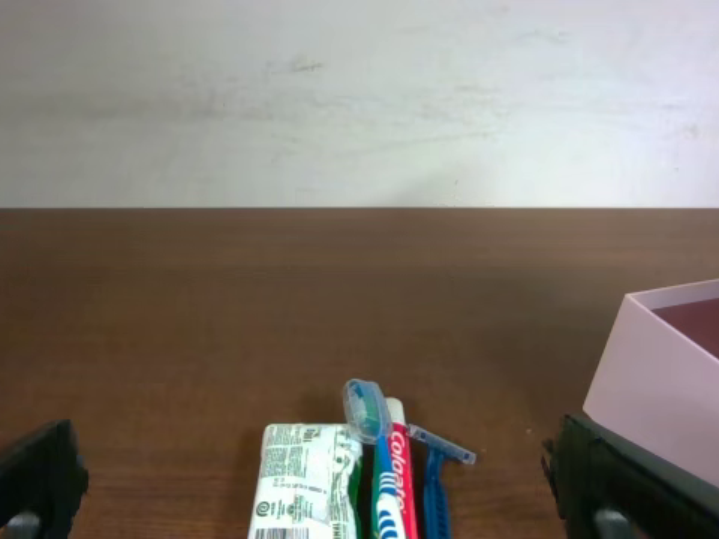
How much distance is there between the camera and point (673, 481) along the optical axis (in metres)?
0.070

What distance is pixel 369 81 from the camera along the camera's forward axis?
560 mm

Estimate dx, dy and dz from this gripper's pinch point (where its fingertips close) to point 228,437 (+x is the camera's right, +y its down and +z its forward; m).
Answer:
(-0.075, 0.074, 0.209)

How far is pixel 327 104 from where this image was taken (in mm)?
570

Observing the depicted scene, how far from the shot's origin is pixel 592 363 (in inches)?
15.08

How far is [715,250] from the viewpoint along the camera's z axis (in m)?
0.552

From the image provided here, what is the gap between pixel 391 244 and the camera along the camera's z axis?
547 mm

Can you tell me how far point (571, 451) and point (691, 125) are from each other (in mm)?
651

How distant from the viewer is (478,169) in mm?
618

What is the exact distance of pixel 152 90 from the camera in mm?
552

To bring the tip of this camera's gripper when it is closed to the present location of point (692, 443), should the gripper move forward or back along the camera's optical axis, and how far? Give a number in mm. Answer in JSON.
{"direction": "forward", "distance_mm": 160}

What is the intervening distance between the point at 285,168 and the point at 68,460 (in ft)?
1.791

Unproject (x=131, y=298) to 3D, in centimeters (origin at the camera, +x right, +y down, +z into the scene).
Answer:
(-21.3, 2.7, 43.8)

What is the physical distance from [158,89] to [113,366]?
34.9cm

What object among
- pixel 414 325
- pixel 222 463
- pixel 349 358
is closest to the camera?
pixel 222 463

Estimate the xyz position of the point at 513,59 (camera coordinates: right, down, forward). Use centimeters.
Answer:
(17.0, -23.4, 55.4)

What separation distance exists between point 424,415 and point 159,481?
17.1 cm

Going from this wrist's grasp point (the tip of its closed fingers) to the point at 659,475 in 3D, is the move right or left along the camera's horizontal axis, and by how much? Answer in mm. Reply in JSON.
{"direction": "right", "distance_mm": 51}

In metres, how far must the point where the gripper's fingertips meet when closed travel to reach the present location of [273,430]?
0.197

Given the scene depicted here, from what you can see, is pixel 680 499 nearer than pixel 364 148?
Yes

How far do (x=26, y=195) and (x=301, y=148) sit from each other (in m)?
0.374

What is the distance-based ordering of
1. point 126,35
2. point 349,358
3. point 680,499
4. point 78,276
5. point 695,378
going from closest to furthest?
point 680,499 → point 695,378 → point 349,358 → point 78,276 → point 126,35

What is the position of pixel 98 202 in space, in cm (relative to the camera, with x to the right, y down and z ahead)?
(-34.7, -8.9, 61.8)

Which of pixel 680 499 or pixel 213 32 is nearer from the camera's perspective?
pixel 680 499

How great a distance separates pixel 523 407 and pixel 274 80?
0.432 metres

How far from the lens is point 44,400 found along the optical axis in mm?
323

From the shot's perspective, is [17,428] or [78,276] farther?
[78,276]
